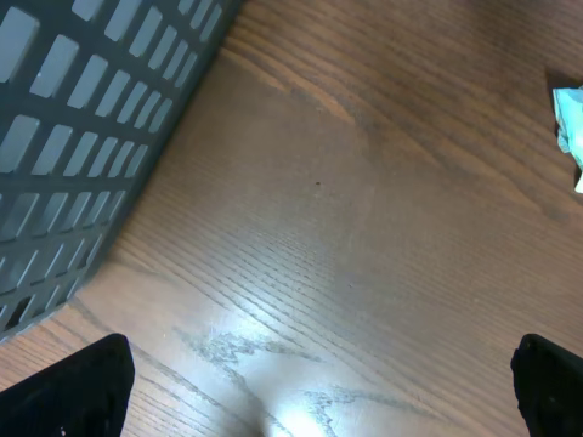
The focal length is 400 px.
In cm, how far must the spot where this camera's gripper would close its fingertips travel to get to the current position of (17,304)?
21.9

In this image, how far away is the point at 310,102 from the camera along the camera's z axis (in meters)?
0.32

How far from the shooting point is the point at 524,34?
11.53 inches

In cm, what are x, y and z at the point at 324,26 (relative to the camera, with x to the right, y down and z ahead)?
(2.7, -15.5, 31.5)

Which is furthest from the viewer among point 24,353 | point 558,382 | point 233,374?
point 24,353

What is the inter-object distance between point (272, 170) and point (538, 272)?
226 millimetres

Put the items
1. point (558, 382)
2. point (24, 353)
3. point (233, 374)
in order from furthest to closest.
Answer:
point (24, 353)
point (233, 374)
point (558, 382)

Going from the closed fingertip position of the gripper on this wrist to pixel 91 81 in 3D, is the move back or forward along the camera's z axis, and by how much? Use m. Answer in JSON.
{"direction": "forward", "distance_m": 0.095}

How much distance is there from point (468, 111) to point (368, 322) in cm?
18.6

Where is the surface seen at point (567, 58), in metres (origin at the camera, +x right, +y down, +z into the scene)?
(0.214, -0.124, 0.289)

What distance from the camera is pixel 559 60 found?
0.29 meters

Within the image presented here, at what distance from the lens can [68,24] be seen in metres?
0.16

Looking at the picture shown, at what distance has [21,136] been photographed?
169 millimetres

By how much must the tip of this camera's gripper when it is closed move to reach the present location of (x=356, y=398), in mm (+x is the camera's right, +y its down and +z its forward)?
(48, 114, 224)

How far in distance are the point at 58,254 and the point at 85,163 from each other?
0.221 feet

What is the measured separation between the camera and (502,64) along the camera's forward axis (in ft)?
0.97

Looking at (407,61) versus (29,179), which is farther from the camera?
(407,61)

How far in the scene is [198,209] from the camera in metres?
0.33

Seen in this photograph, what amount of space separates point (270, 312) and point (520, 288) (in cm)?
20.1

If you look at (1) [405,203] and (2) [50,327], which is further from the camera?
(2) [50,327]

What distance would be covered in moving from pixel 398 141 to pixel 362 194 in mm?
51

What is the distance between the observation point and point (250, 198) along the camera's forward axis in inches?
12.87

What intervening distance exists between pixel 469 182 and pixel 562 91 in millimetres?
88

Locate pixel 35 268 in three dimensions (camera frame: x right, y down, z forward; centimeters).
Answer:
(-14.7, 2.9, 23.6)

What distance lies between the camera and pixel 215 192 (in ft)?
1.09

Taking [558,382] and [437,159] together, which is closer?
[558,382]

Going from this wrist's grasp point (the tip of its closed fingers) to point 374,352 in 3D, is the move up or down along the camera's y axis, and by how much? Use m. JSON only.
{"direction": "down", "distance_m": 0.075}
